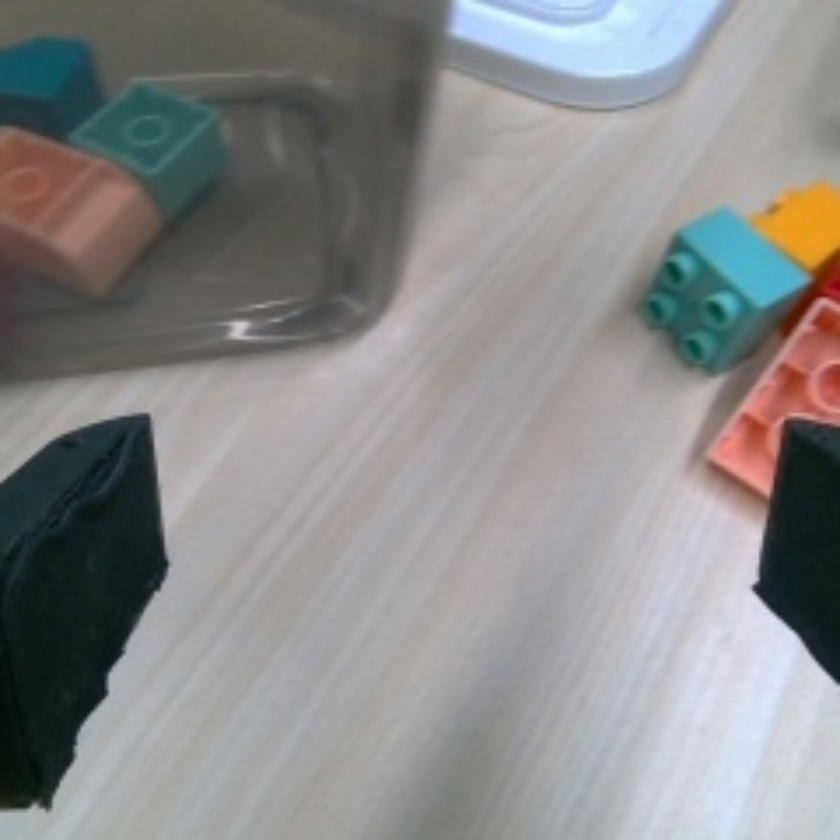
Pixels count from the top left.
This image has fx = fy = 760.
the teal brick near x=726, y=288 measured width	3.4 centimeters.
